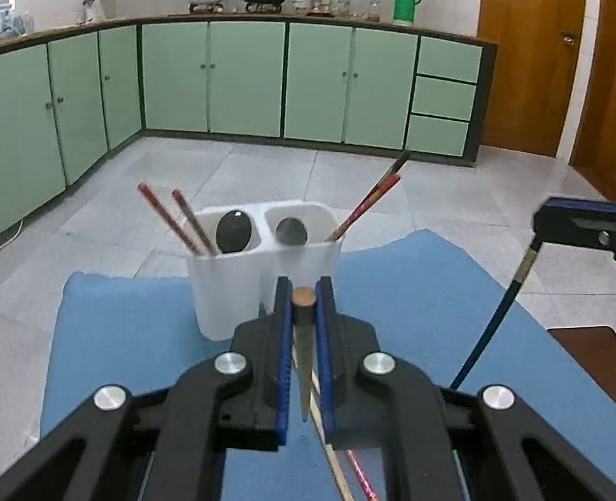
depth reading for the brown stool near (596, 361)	68 centimeters
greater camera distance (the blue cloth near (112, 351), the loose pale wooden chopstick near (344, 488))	the blue cloth
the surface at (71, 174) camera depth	159 centimeters
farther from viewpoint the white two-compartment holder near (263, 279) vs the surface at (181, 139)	the surface at (181, 139)
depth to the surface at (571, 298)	122 centimeters
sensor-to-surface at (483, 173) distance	213 centimeters
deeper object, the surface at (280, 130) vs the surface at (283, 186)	the surface at (280, 130)
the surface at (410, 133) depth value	211 centimeters
